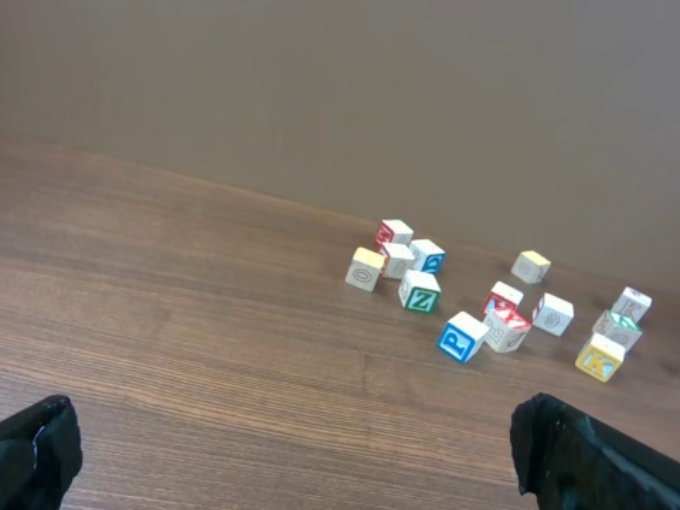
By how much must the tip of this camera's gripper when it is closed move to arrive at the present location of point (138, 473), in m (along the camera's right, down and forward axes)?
(-0.103, 0.087, 0.149)

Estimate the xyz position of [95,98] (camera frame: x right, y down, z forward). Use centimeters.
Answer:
(-30.5, -19.6, 55.0)

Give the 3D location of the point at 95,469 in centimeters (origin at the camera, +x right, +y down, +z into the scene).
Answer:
(-13.3, 11.7, 23.9)

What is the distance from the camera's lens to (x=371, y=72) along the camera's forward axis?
55.1 cm

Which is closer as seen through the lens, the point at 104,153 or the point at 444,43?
the point at 444,43

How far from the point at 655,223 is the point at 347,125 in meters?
0.449

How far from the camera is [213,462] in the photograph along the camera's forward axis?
264 mm

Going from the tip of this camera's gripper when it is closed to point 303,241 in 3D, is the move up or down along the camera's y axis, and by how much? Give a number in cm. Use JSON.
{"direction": "up", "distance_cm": 5.0}

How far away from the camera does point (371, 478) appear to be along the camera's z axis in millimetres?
289

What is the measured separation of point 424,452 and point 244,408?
0.415ft

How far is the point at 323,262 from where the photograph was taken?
0.505 metres

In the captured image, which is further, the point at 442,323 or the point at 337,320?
the point at 442,323

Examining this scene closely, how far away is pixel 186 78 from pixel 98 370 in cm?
38.5

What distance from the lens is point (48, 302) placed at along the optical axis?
0.332m

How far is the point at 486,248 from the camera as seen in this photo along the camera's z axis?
0.668 meters

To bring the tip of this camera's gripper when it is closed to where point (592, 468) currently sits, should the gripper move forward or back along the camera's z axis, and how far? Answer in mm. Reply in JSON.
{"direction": "back", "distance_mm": 17}

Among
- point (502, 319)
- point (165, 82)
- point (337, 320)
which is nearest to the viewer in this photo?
point (337, 320)

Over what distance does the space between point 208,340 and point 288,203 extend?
0.300 meters

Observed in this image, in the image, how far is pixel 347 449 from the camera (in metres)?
0.301

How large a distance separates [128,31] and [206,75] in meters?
0.100

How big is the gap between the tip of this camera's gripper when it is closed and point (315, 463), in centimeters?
21.4

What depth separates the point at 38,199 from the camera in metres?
0.450

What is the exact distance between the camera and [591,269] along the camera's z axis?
69.8 cm

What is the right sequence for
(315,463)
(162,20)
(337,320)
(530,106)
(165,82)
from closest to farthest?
1. (315,463)
2. (337,320)
3. (162,20)
4. (165,82)
5. (530,106)

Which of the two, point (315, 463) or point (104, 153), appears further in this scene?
point (104, 153)

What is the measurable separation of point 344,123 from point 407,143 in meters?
0.084

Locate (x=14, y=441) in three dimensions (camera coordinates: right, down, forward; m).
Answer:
(-0.054, 0.031, 0.071)
